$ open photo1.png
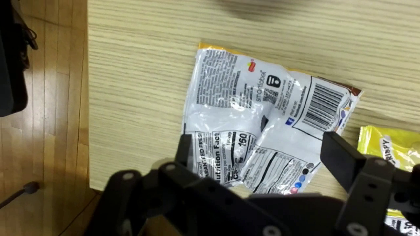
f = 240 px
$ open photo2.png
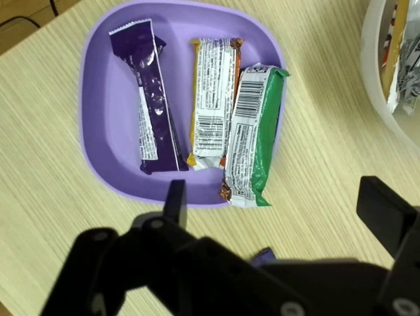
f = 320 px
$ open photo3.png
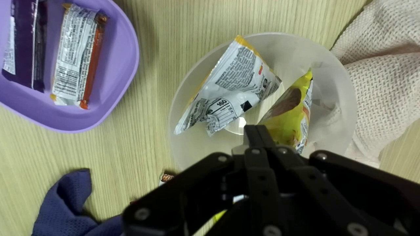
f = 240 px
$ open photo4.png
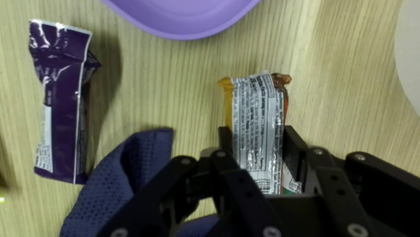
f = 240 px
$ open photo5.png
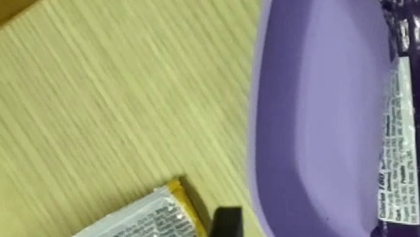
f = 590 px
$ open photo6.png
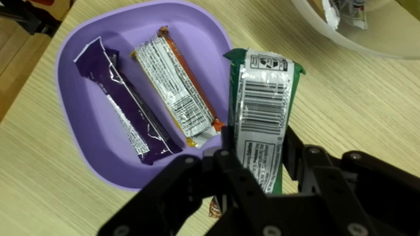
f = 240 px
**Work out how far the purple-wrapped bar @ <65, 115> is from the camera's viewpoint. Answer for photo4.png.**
Approximately 17.9 cm.

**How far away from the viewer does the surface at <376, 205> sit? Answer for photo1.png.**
The depth is 7.8 cm.

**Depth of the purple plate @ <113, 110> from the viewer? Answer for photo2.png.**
It's about 31.8 cm away.

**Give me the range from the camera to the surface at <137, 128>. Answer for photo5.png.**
The camera is 28.3 cm from the surface at <137, 128>.

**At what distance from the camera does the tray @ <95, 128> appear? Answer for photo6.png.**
Maybe 27.3 cm.

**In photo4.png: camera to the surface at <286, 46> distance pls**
19.7 cm from the camera.

